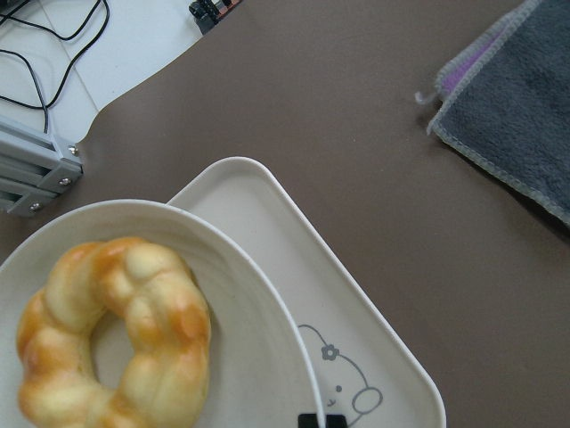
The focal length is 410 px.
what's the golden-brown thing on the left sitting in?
a pale round bowl
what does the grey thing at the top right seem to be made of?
soft, fuzzy fabric
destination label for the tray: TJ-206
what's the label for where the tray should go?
the tray should go to TJ-206.
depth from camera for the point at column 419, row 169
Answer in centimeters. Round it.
About 26cm from the camera.
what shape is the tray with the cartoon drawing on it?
a rectangle with rounded corners
